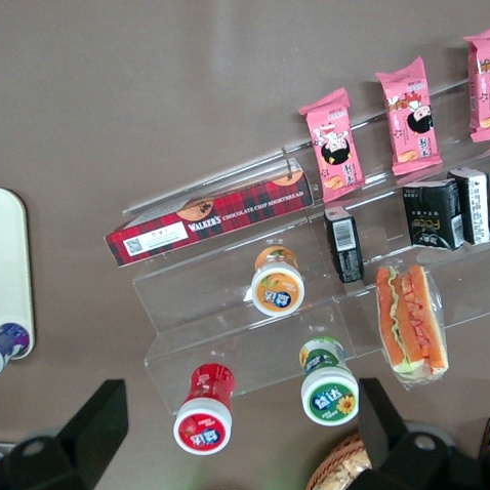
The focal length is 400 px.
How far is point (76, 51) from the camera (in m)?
0.500
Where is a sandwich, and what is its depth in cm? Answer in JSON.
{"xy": [413, 343], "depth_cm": 33.7}
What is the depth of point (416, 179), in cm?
45.1
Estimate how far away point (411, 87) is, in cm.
44.7
